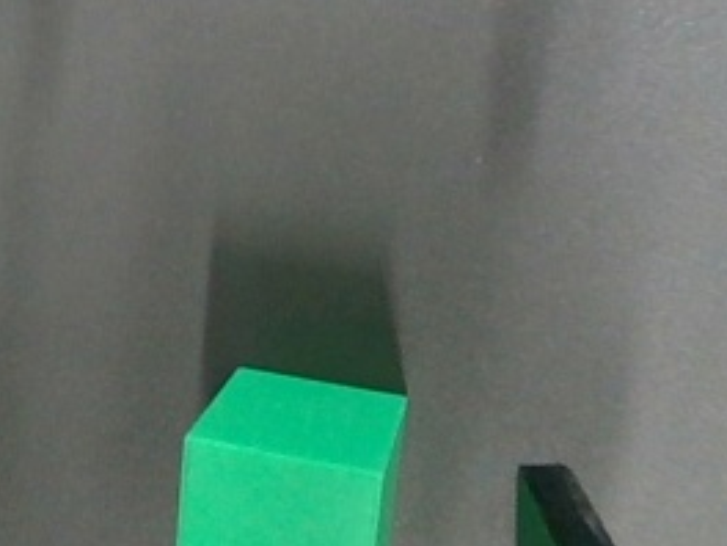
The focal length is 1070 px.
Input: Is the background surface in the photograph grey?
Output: Yes, it is grey
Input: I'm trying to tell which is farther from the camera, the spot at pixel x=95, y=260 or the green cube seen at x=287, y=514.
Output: the spot at pixel x=95, y=260
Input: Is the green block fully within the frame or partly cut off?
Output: Partly cut off
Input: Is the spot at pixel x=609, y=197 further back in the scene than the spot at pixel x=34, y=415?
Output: no
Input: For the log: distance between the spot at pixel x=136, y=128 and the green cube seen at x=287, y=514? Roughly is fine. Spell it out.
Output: eight centimetres
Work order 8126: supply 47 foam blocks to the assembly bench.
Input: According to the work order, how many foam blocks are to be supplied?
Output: The work order calls for 47 foam blocks.
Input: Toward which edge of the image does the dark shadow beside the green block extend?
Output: Toward the top edge
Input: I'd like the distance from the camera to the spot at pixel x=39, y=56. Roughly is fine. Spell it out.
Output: twenty-one centimetres
